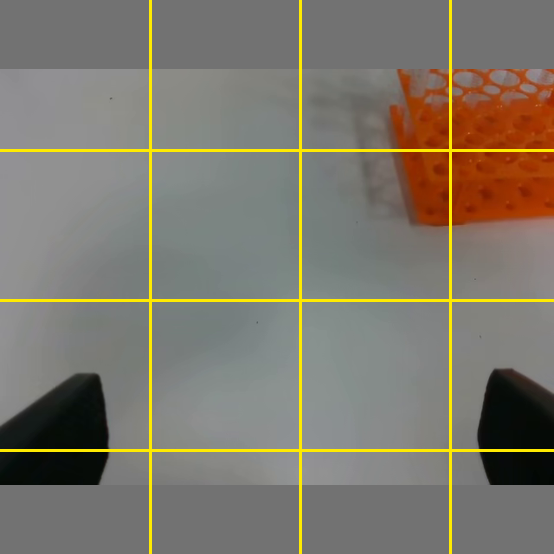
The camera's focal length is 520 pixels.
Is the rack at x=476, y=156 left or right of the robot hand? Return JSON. {"estimate": "right"}
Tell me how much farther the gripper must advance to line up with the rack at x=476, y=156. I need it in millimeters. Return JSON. {"estimate_mm": 355}
